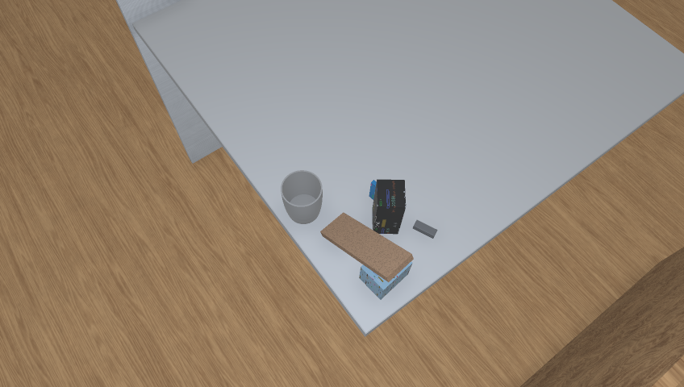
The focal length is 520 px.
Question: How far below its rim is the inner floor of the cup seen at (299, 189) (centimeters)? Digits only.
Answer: 9.5

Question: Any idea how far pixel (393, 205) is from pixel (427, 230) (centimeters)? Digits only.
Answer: 15.2

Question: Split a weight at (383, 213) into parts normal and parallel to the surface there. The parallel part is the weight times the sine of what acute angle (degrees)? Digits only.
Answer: 90

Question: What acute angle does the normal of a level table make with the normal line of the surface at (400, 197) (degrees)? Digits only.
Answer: 0

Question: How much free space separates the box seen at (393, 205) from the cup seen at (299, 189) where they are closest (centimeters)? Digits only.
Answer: 11.2

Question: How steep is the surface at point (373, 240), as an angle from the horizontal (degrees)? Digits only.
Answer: 30

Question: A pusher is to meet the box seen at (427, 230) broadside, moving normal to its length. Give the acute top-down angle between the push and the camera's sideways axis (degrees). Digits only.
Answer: 63

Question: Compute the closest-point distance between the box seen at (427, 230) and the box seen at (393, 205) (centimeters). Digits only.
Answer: 3.3

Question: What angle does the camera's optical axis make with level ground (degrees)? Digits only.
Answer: 63

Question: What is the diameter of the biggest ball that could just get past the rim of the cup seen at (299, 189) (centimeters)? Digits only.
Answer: 8.2

